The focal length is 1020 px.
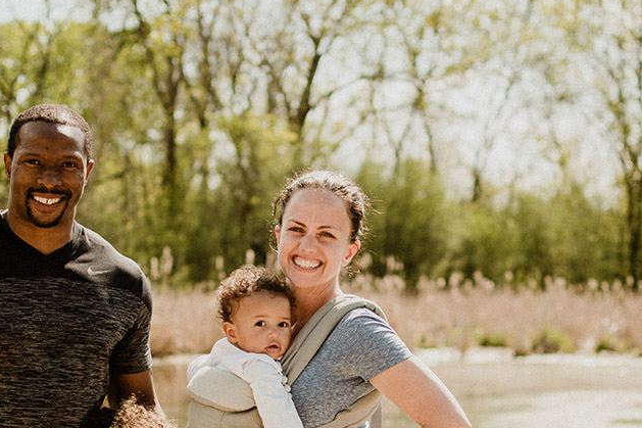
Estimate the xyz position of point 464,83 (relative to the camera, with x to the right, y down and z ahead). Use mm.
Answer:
(3955, -3578, 28503)

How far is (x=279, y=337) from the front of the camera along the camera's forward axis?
7.48 ft

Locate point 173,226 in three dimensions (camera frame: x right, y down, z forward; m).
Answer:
(-3.59, 0.30, 24.80)

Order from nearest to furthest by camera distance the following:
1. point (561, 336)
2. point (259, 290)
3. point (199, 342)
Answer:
point (259, 290) → point (199, 342) → point (561, 336)

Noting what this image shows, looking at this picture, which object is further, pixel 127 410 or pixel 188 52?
pixel 188 52

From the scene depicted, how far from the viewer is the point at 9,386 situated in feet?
7.61

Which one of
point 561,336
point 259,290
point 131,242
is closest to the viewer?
point 259,290

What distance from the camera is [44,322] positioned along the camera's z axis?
2344 mm

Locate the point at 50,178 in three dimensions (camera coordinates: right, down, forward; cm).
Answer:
(-63, -8, 240)

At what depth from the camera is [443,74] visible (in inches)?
1102

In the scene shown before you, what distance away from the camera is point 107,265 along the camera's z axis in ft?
8.13

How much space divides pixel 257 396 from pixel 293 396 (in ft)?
0.28

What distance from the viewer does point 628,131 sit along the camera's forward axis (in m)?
28.7

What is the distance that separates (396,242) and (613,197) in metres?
8.85

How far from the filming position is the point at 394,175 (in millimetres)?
25155

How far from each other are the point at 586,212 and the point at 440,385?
27246 millimetres

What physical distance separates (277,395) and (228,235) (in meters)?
22.2

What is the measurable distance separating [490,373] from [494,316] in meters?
4.00

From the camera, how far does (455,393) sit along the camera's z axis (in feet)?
36.1

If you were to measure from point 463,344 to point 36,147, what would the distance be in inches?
546

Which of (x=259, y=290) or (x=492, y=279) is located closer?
(x=259, y=290)

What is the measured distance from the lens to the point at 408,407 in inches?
84.5

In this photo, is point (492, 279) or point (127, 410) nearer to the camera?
point (127, 410)
